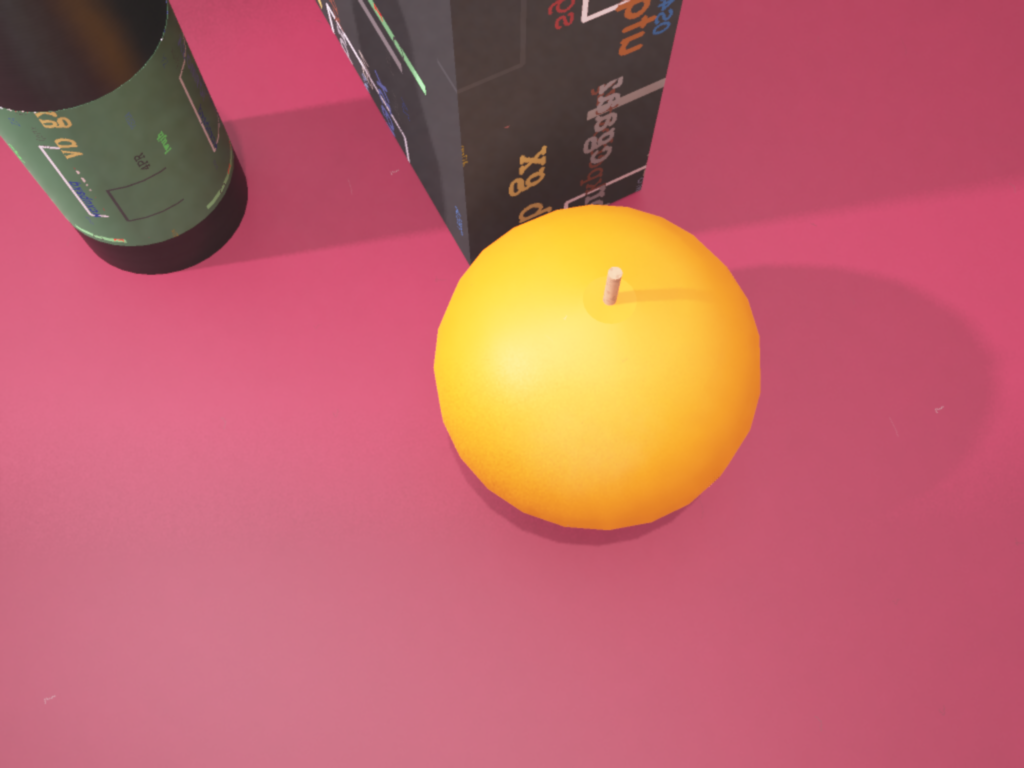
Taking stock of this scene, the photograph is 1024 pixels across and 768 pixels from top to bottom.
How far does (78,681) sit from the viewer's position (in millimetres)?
214

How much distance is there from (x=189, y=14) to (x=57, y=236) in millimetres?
80

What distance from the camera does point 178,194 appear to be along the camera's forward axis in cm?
22.9

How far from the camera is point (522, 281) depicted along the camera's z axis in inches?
7.23

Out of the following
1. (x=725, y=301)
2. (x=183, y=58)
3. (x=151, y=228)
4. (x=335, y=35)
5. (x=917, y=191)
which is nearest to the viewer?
(x=725, y=301)

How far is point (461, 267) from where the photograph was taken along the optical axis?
0.254 meters

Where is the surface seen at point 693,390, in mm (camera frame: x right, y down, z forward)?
(34, 1, 178)

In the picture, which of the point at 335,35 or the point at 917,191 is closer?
the point at 917,191

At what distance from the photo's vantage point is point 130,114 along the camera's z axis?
20.1 cm

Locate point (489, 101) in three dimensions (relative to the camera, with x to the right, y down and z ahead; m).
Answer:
(-0.005, -0.057, 0.196)

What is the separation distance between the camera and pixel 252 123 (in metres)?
0.271

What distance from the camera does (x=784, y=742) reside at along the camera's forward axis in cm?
20.9

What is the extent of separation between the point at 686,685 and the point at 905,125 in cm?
16.7

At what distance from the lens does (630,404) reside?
0.175 meters

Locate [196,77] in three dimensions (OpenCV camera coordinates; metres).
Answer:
(-0.072, -0.070, 0.219)

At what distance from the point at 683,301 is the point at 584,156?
0.067 meters

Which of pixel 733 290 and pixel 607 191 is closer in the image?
pixel 733 290

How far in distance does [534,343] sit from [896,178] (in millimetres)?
142

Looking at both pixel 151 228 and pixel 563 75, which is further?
pixel 151 228

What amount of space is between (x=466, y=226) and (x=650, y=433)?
3.28 inches

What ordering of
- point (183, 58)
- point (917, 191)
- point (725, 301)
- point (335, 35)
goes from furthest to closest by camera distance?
point (335, 35)
point (917, 191)
point (183, 58)
point (725, 301)

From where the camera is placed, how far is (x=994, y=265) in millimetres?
254

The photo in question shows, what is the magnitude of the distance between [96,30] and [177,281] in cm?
8.1
